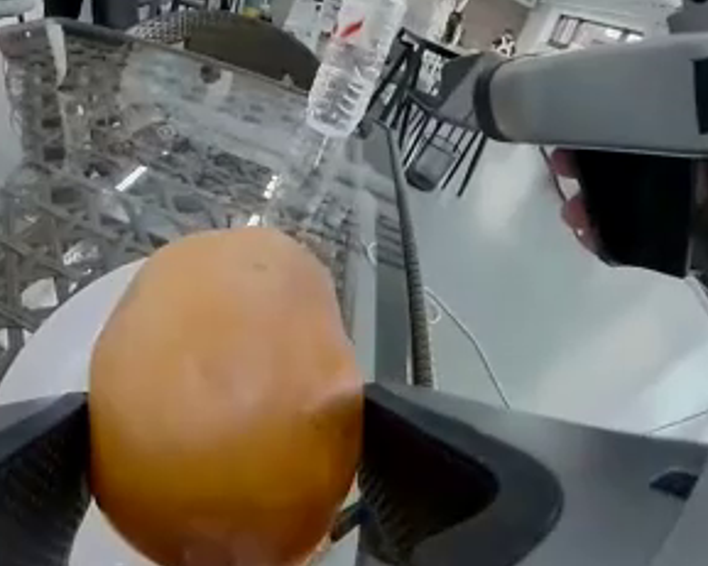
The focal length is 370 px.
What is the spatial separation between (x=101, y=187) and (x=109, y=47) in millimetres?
361

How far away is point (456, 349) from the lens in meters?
1.350

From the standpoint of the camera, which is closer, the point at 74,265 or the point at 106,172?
the point at 74,265

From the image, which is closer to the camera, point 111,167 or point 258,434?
point 258,434

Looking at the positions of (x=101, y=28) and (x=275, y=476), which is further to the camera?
(x=101, y=28)

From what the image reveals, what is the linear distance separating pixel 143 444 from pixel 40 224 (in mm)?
201

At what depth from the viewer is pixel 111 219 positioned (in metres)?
0.205

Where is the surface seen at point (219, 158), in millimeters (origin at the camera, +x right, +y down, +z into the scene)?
(-119, -114, 308)

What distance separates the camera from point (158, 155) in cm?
27.2

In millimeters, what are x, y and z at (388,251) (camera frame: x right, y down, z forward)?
(29, -26, 317)

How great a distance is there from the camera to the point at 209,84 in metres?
0.410

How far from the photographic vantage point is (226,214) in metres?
0.261

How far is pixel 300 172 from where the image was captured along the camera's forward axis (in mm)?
347

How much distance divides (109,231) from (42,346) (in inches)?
4.34

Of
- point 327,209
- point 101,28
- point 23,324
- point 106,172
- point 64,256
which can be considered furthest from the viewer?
point 101,28

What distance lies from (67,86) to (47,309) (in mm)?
302

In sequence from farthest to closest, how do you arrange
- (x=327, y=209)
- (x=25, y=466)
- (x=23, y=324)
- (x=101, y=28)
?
(x=101, y=28) > (x=327, y=209) > (x=23, y=324) > (x=25, y=466)

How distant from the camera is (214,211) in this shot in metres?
0.256

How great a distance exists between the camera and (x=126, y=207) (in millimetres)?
218

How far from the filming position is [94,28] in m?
0.405

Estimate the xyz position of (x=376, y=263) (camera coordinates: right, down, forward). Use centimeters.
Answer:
(1.7, -1.5, 29.9)

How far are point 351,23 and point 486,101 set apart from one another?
32.1cm

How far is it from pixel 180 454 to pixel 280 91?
0.511 m
